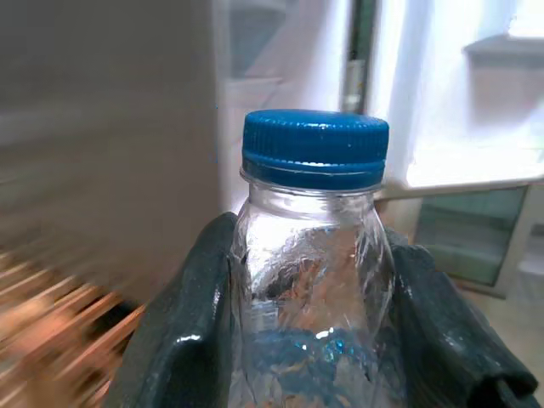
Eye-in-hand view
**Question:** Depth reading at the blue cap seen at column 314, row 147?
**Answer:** 6.5cm.

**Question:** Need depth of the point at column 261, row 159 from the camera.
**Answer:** 7.0cm.

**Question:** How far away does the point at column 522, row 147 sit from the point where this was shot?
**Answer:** 65.4cm.

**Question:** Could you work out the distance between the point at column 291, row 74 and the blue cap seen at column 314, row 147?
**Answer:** 55.6cm.

